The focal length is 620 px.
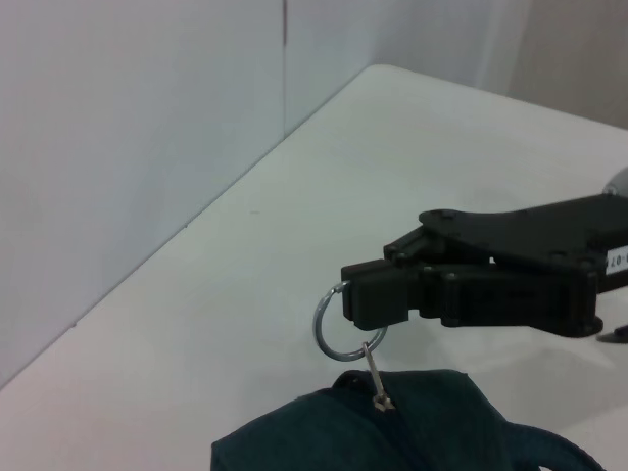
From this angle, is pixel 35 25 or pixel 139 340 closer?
pixel 35 25

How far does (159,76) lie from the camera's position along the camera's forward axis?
0.44 m

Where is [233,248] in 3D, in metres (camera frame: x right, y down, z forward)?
(-0.069, 0.011, 0.533)

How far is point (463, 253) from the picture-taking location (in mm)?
278

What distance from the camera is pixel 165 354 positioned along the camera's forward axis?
452mm

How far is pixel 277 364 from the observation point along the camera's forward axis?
0.45 metres

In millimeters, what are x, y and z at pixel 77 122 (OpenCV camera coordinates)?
(-149, -71, 391)

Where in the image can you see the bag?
(433, 430)

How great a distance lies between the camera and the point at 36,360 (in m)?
0.44

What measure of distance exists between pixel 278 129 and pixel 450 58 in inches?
20.37

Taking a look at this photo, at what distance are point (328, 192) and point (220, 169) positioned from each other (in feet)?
0.35

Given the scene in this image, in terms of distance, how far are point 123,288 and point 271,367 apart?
14.0 cm

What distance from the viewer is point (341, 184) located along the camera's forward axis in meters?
0.60

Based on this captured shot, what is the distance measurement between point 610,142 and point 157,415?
0.54 meters

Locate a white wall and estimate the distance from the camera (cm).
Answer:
(137, 146), 45.0 cm

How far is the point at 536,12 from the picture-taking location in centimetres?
131.9

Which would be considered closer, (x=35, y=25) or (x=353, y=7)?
(x=35, y=25)

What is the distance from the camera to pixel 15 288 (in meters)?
0.40
